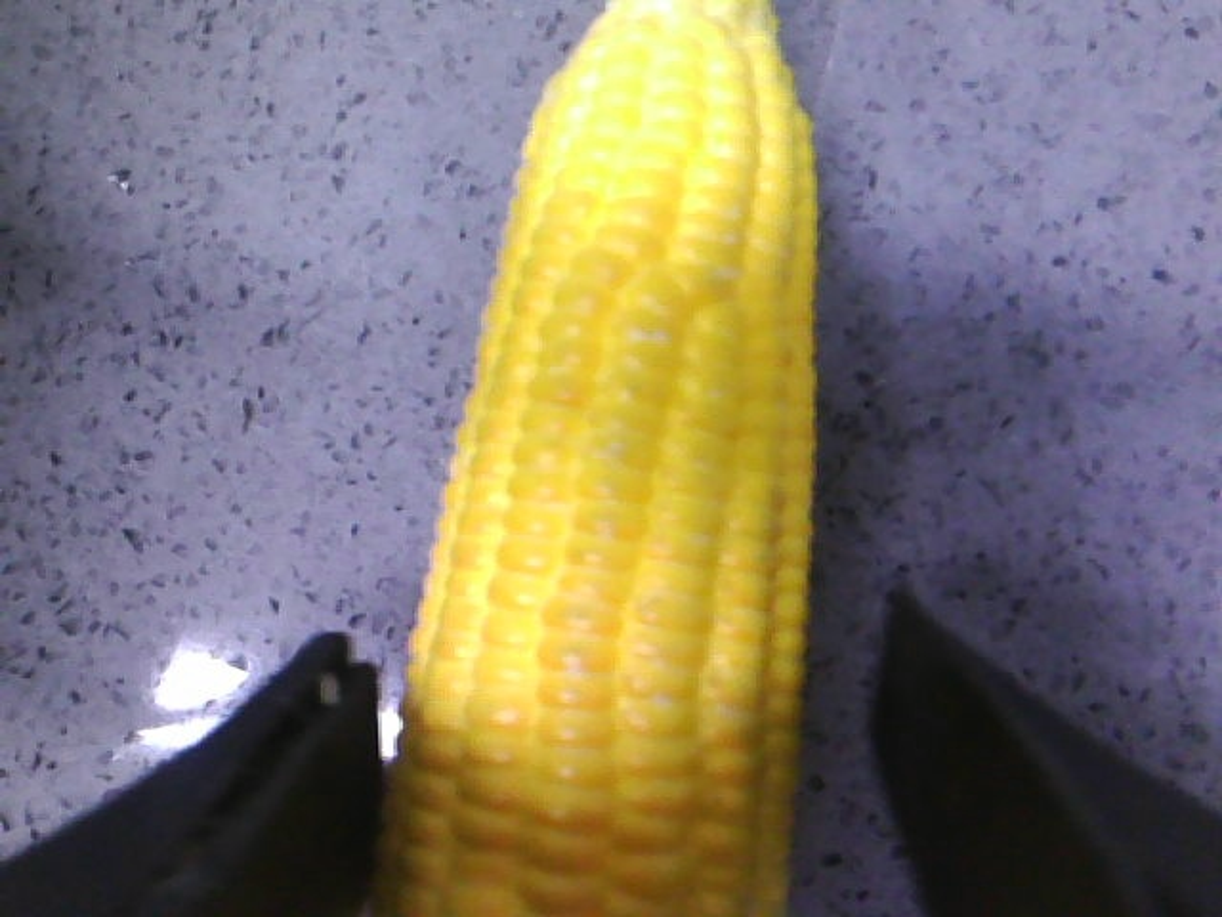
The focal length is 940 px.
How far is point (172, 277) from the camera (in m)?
0.15
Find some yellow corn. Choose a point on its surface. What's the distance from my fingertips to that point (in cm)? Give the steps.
Where the fingertips would meet: at (629, 694), depth ≈ 11.7 cm
Yellow corn: at (596, 763), depth ≈ 9.4 cm
Ahead = object depth - fingertip depth = 9.4 - 11.7 = -2.3 cm
Right of the fingertips ≈ -0.4 cm
Down from the fingertips ≈ 0.1 cm
Distance = √(ahead² + right² + down²) = √((-2.3)² + (-0.4)² + 0.1²) = 2.3 cm
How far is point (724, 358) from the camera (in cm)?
10.6
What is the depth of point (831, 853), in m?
0.14
